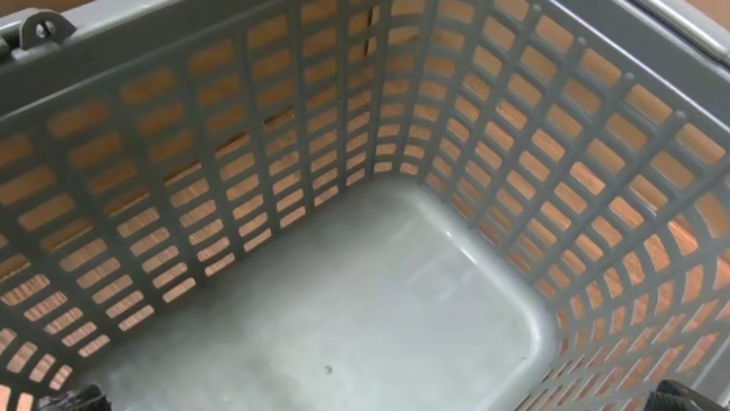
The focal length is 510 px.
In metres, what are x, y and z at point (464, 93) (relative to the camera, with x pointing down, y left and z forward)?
(-0.082, -0.074, 0.379)

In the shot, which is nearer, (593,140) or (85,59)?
(85,59)

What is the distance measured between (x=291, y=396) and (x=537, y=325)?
0.210m

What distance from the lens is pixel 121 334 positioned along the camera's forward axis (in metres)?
0.384

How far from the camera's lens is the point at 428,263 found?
450 millimetres

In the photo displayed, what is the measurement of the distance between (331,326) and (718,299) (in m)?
0.269

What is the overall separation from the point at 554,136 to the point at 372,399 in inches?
9.15

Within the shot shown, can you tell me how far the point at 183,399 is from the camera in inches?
14.72

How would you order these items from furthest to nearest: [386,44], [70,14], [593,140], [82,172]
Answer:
[386,44] → [593,140] → [82,172] → [70,14]

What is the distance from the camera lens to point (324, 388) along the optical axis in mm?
386

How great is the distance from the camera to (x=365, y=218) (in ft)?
1.539

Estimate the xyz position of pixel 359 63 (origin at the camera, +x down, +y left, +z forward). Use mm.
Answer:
(-100, 3, 369)

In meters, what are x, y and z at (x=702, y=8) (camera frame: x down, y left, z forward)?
(-0.163, -0.280, 0.419)

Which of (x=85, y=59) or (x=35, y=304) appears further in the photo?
(x=35, y=304)

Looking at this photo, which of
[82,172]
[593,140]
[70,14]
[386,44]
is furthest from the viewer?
[386,44]

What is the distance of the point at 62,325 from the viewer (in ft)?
1.124

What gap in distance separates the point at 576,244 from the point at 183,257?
0.287m

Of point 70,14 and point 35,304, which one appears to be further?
point 35,304

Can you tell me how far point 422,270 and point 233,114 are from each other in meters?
0.211

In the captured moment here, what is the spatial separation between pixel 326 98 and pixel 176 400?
0.810 feet

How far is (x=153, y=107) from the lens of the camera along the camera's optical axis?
27.2 centimetres

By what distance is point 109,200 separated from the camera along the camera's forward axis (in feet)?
0.972

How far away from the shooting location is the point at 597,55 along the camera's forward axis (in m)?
0.275
